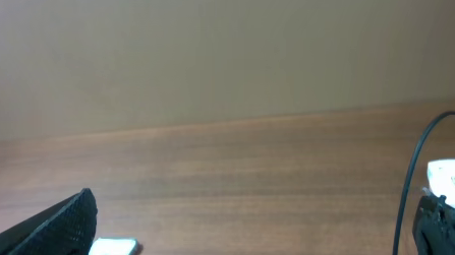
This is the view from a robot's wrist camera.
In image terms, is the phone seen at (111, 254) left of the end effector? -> yes
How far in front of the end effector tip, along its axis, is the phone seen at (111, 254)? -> about 0.22 m
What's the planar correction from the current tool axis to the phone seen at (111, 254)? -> 0.18 m to the left; 0.29 m down
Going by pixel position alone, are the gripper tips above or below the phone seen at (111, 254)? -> above
